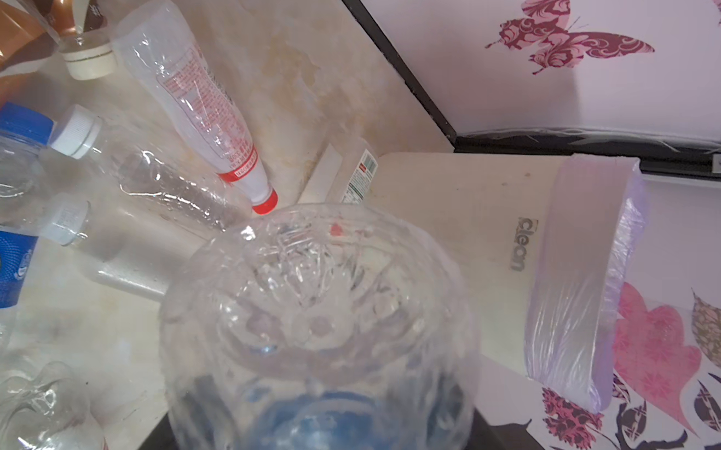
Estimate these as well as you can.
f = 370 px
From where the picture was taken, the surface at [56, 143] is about 0.213 meters away.
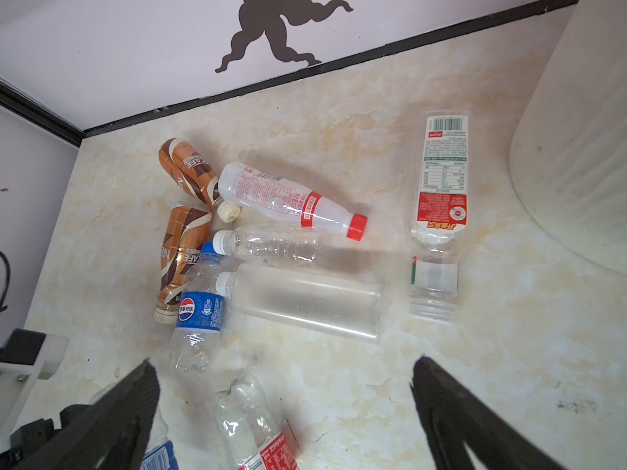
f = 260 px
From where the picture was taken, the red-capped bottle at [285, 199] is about 0.326 meters away.
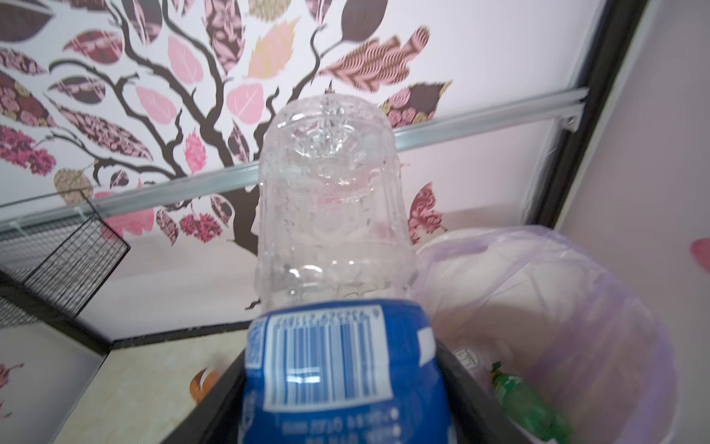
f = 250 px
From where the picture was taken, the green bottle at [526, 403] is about 0.376 meters away.
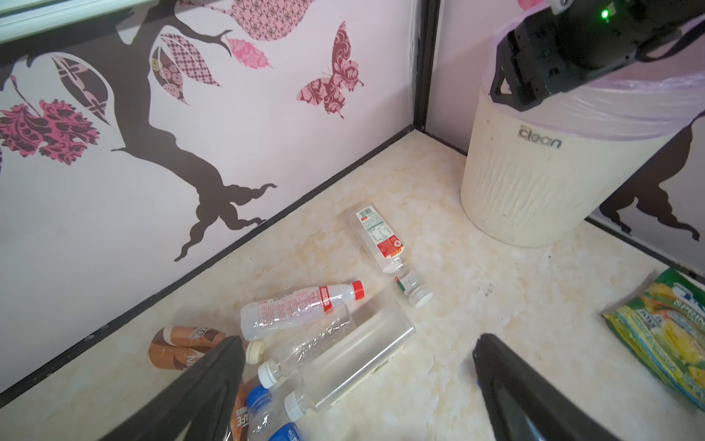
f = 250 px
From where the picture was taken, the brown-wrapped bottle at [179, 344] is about 0.378 meters away.
